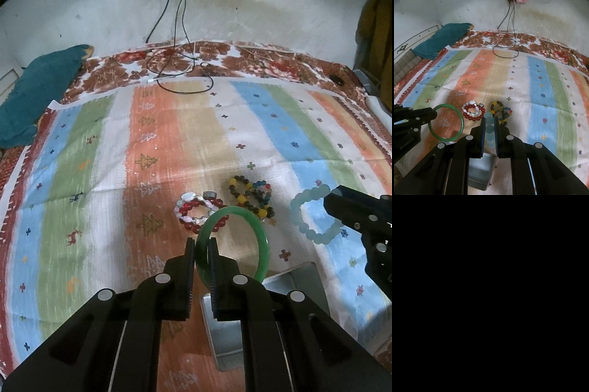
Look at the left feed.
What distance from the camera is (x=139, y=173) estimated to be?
0.322 metres

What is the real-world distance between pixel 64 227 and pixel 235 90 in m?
0.570

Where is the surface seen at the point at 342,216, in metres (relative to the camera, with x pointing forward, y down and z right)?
(0.101, 0.014, 0.103)

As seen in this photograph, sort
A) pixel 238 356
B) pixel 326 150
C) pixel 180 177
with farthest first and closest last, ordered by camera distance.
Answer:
1. pixel 326 150
2. pixel 180 177
3. pixel 238 356

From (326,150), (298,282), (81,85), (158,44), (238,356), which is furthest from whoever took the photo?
(158,44)

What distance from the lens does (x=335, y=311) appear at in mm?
183

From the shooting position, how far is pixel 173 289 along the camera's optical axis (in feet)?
0.241

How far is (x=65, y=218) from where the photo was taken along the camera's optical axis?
27.0cm

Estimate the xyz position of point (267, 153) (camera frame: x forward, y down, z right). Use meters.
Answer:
(0.354, -0.087, 0.146)

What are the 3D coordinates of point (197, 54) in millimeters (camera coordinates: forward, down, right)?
(635, -615, 3)

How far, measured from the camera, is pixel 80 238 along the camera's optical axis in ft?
0.830

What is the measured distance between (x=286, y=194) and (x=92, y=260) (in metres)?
0.340

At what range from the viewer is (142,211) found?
28.2 centimetres

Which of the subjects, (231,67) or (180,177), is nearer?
(180,177)

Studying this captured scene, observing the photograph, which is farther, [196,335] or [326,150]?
[326,150]

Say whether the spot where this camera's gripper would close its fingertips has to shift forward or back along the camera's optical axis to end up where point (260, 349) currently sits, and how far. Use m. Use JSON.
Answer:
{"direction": "back", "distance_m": 0.092}

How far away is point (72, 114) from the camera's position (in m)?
0.453

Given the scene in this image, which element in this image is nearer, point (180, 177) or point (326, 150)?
point (180, 177)

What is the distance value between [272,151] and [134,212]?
0.290m

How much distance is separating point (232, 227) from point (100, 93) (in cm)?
60.6

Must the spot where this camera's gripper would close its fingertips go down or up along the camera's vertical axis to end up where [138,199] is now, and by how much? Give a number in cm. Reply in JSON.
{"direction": "up", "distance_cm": 3.2}

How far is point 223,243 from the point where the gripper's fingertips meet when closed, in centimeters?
14.0

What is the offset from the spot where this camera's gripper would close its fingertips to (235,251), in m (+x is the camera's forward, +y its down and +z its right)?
(0.124, 0.043, 0.054)

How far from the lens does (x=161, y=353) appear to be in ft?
0.546

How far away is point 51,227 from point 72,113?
1.303ft

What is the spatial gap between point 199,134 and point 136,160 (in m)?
0.144

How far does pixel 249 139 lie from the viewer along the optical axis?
0.376 meters
